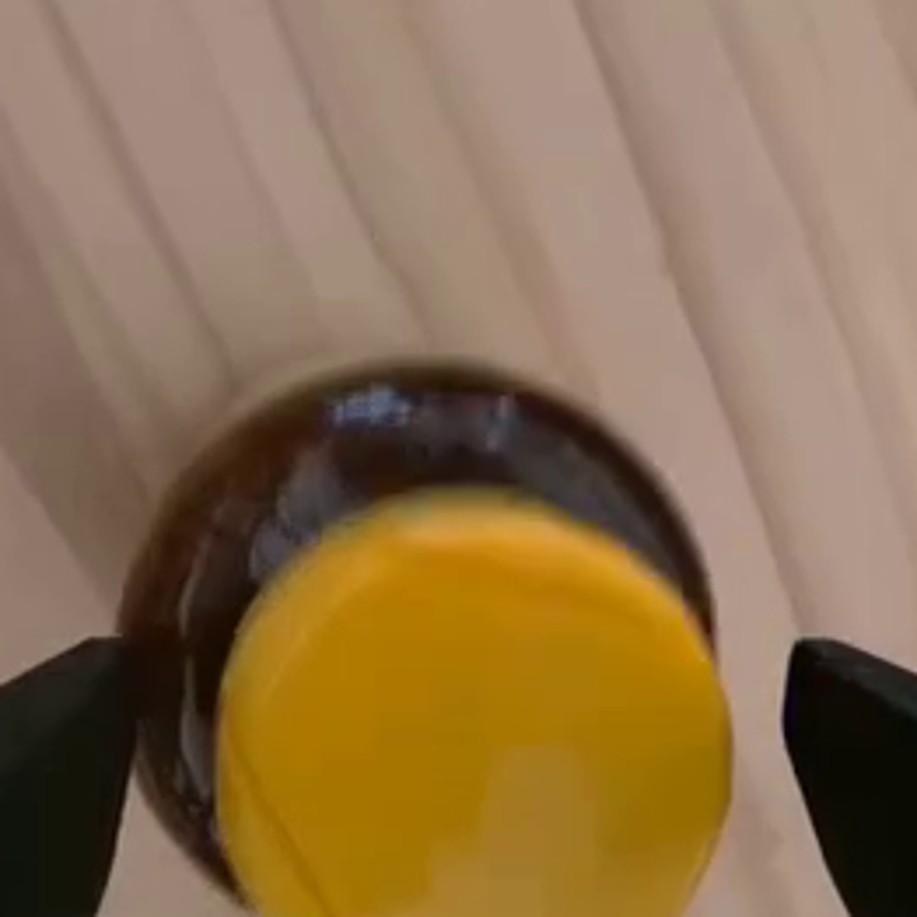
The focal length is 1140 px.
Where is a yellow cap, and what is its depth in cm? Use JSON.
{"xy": [470, 694], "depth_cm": 9.9}
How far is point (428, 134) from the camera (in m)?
0.224
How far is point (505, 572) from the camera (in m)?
0.099
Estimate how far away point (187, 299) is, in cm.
22.3
